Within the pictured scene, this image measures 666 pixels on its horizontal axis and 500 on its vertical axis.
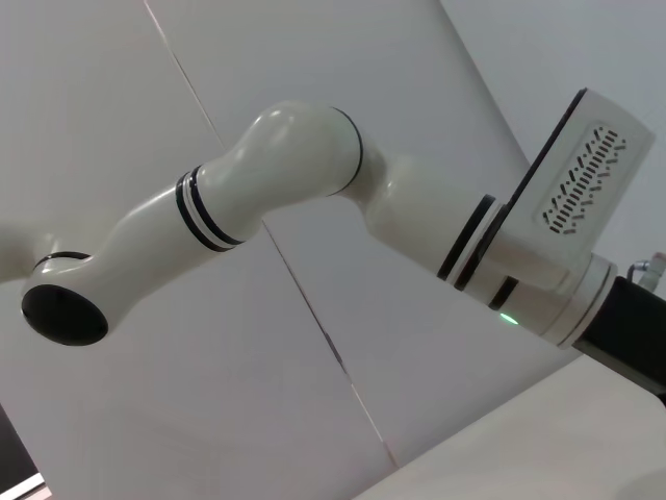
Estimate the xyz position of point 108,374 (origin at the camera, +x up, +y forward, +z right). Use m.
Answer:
(-0.160, 0.831, -0.303)

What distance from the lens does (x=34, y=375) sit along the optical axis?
815 millimetres

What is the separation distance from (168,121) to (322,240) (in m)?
0.26

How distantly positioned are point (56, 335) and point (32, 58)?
1.725 ft

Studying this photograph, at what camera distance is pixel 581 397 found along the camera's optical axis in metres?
0.74

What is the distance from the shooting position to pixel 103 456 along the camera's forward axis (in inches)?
32.53

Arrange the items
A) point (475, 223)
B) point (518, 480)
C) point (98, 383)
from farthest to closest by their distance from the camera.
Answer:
point (98, 383) → point (518, 480) → point (475, 223)

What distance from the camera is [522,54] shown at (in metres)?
0.87

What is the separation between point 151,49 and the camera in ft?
2.82

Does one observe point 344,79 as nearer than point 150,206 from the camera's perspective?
No

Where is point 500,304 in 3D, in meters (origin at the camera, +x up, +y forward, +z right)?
(-0.035, 0.422, 0.107)

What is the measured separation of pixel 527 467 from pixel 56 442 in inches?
22.83

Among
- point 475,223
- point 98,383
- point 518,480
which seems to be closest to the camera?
point 475,223

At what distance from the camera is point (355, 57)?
0.91 m

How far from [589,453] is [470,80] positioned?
561 mm

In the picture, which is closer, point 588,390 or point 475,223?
point 475,223

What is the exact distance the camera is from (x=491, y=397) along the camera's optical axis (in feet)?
3.01

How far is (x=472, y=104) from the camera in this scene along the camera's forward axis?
0.94 m

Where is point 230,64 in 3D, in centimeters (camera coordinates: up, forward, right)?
(26.0, 87.7, -15.2)

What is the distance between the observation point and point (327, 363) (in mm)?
883

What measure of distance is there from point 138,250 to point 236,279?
16.56 inches

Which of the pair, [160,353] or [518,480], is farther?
[160,353]

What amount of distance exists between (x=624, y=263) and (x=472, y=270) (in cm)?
54.4
